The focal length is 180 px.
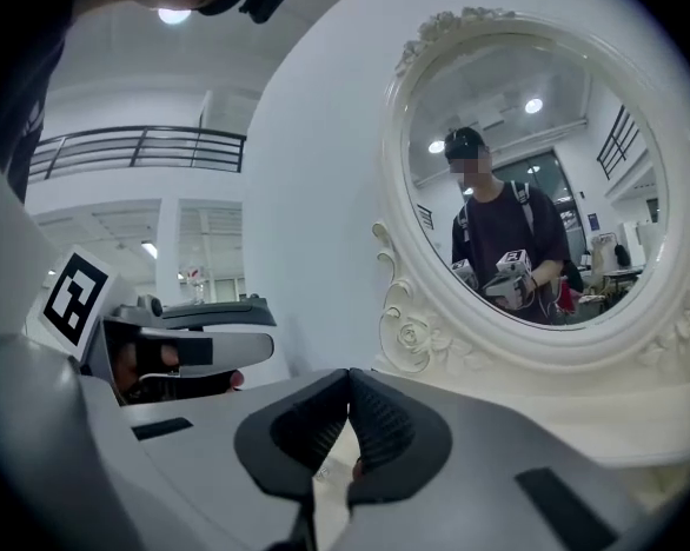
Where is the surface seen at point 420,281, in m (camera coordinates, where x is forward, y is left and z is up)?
(0.290, -0.130, -0.011)

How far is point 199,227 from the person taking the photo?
2.511 meters

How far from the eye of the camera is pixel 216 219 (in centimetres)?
241.5

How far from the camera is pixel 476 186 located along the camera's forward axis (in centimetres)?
24.3

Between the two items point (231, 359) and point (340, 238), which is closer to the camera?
point (231, 359)

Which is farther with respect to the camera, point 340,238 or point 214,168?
point 214,168

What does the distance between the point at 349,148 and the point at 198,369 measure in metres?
0.562

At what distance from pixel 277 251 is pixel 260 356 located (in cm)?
90.2

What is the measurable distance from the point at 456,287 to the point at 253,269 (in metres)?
1.571

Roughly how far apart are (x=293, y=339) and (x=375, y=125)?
3.022 ft

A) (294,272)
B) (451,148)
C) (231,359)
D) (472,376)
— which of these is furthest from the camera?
(294,272)

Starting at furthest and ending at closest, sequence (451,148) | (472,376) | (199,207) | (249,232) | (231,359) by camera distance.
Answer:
(199,207), (249,232), (451,148), (472,376), (231,359)

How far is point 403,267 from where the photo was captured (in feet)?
1.072

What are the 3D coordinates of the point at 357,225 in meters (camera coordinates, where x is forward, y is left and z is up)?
(0.455, -0.032, 0.131)

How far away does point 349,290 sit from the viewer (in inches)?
19.79

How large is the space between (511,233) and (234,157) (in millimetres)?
3311

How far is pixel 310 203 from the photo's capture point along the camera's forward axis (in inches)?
25.23

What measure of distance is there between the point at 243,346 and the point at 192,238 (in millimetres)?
3702

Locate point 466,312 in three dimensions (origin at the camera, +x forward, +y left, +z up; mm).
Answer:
(230, -181, -54)

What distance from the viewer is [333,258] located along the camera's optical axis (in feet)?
1.792

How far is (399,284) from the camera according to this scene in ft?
1.067

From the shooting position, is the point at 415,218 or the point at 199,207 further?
the point at 199,207

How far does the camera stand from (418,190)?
32.0 cm
